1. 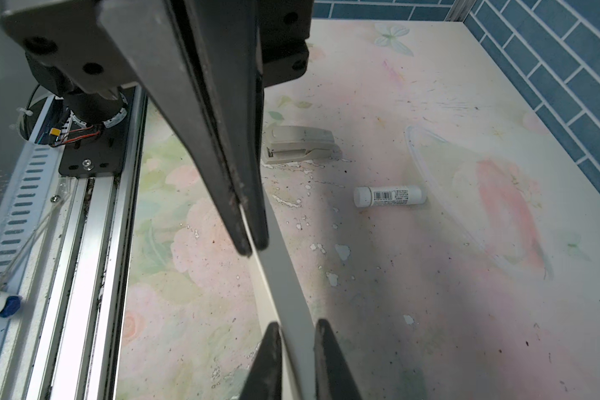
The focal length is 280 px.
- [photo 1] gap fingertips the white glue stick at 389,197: 31.7 cm.
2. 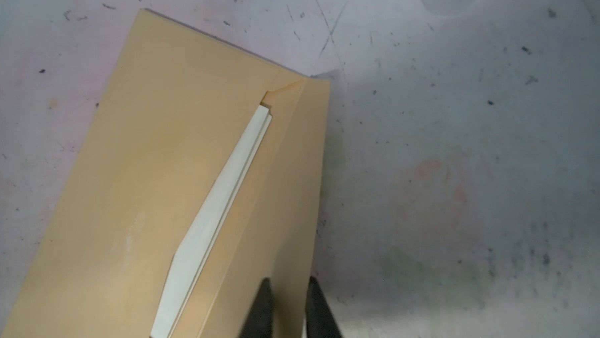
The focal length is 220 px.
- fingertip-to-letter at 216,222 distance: 4.9 cm.
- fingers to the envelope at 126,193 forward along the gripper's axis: 4.7 cm.
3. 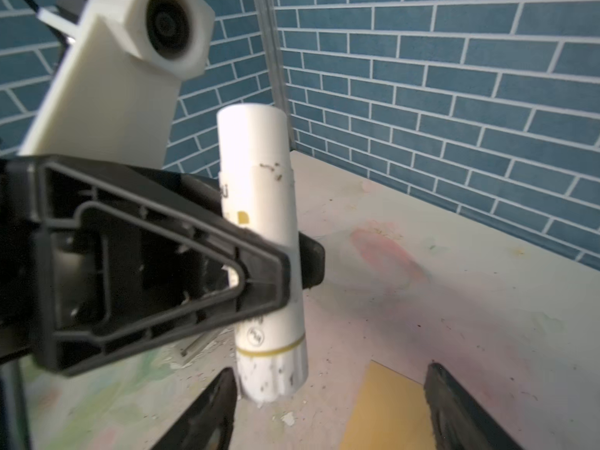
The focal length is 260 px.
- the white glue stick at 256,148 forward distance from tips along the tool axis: 2.1 cm.
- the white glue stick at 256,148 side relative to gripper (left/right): Left.
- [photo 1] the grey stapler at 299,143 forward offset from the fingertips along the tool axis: 30.6 cm.
